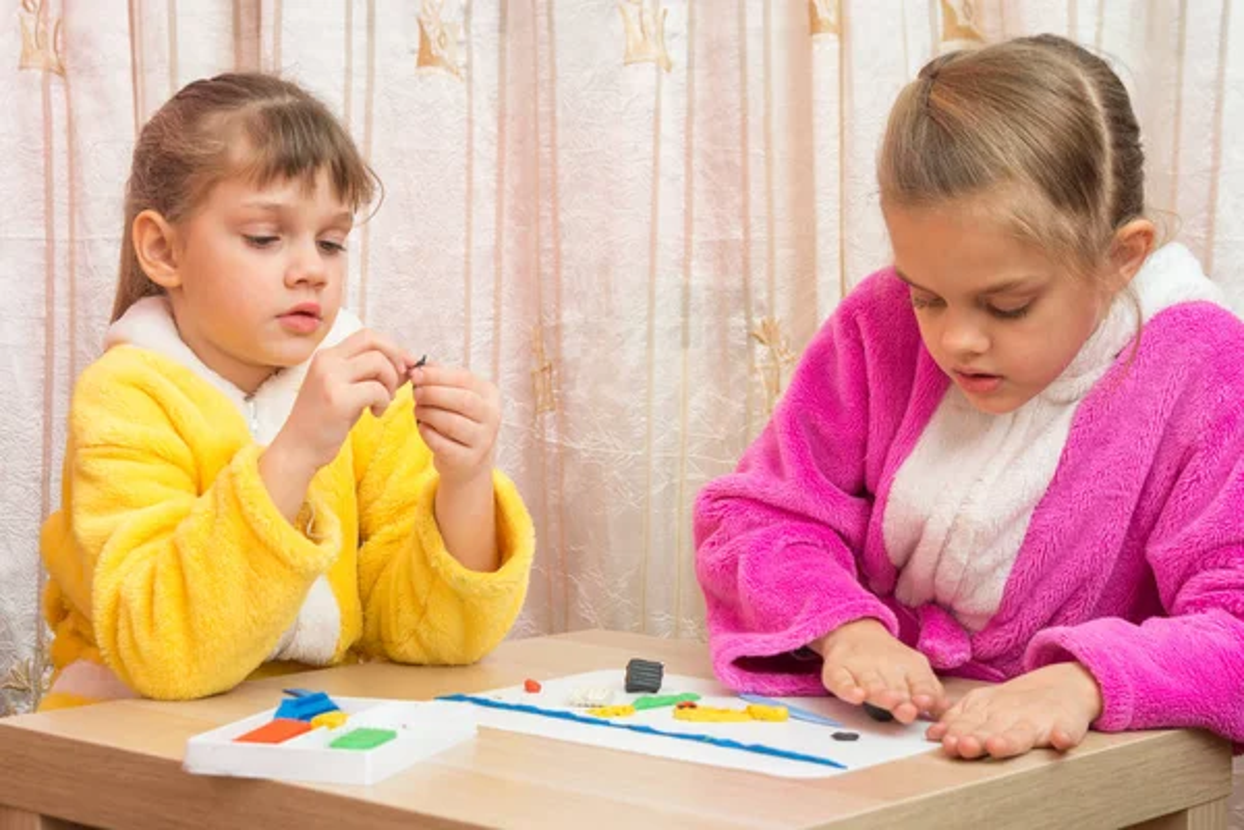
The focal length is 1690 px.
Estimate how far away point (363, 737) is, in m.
0.844
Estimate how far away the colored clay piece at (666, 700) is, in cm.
101.5
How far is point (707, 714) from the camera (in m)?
0.970
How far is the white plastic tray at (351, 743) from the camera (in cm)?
83.7
